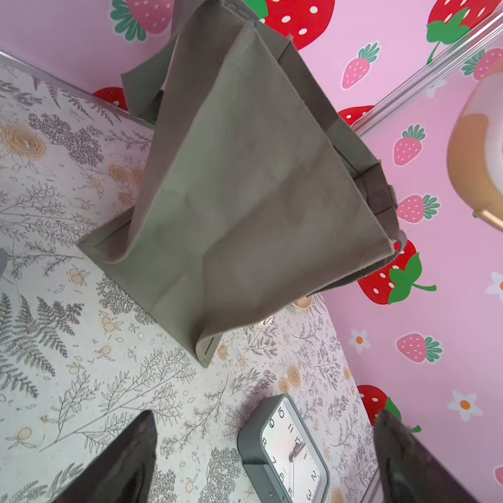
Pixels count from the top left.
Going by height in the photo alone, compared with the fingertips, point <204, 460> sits lower.
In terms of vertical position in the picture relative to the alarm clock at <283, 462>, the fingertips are further up.
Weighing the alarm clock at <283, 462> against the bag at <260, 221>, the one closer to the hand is the bag.
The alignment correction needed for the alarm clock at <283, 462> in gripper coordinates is 1.9 cm to the right and 31.0 cm down.
